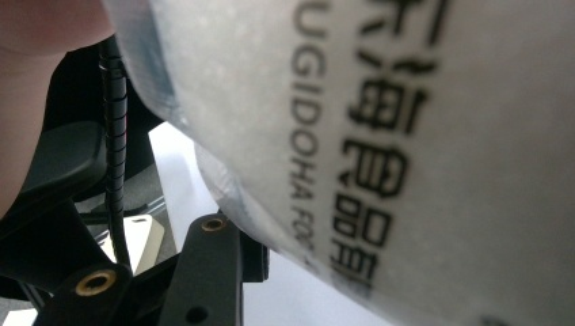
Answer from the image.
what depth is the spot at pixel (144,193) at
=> approx. 131.8 cm
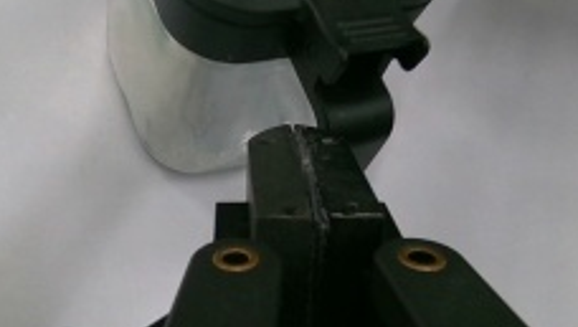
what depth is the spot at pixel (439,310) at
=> approx. 6.6 cm
